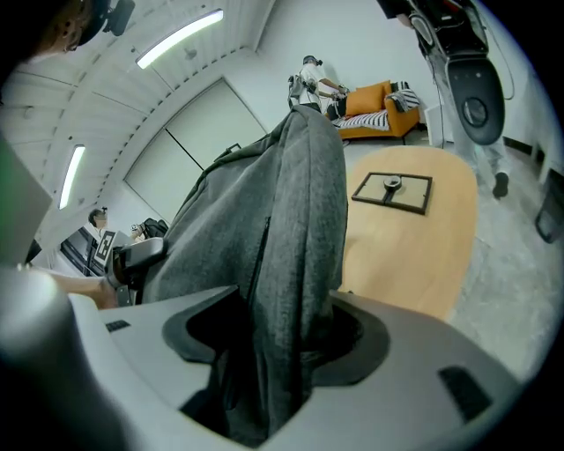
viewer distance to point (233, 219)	0.4 ft.
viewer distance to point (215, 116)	6.9 ft.
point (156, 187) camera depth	7.4 ft.
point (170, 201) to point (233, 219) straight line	11.2 ft.
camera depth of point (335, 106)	5.5 ft.
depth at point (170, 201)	8.2 ft.
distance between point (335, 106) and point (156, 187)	12.6 ft.
